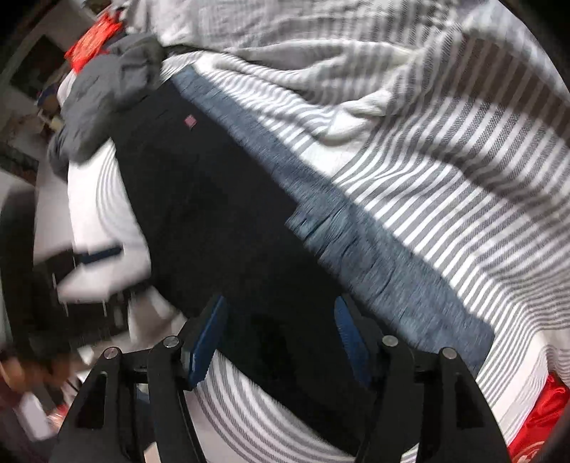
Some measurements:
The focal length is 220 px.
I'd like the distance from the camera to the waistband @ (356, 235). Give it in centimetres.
19.8 centimetres
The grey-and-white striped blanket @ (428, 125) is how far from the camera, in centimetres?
15.3 centimetres
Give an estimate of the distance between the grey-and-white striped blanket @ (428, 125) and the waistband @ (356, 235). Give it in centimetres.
13.5 centimetres
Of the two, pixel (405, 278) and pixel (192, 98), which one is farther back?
pixel (192, 98)
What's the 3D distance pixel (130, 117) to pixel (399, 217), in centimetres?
44.6 centimetres
